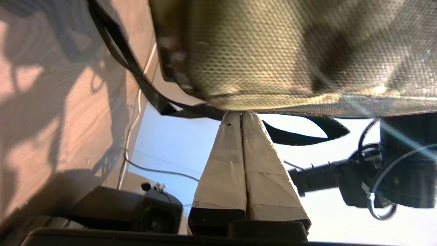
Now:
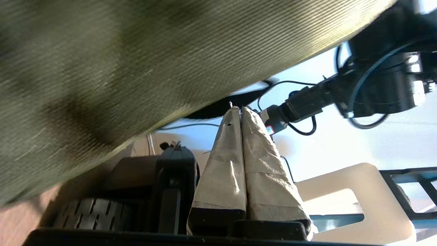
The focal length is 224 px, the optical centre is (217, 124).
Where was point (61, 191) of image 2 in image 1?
[32, 200]
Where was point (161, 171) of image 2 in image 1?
[147, 209]
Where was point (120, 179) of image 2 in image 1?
[94, 208]
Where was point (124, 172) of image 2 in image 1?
[100, 201]
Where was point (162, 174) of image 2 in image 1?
[147, 213]
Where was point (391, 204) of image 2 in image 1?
out of view
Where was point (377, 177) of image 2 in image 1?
out of view
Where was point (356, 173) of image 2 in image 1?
out of view
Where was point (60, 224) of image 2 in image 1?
[17, 240]
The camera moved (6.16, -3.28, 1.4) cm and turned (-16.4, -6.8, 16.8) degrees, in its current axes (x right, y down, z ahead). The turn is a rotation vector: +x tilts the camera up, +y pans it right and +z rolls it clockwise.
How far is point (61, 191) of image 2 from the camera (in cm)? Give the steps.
In image 1: (32, 200)
Lens distortion: small
Corrected for the turn = (32, 200) rotated by (16.4, 6.8, -16.8) degrees = (100, 169)
Shift in x = 100 − 61 = 39 px
Pixels from centre = 100 − 217 = -117 px
Depth = (focal length × move right − pixels from centre × move ahead) / shift = (224 × 6.16 − (-117) × 1.4) / 39 = (1379.84 − (-163.8)) / 39 = 1543.64 / 39 = 39.6 cm
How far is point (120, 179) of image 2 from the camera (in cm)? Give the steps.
In image 1: (94, 208)
Lens distortion: small
Corrected for the turn = (94, 208) rotated by (16.4, 6.8, -16.8) degrees = (151, 163)
Shift in x = 151 − 120 = 31 px
Pixels from centre = 151 − 217 = -66 px
Depth = (focal length × move right − pixels from centre × move ahead) / shift = (224 × 6.16 − (-66) × 1.4) / 31 = (1379.84 − (-92.4)) / 31 = 1472.24 / 31 = 47.5 cm
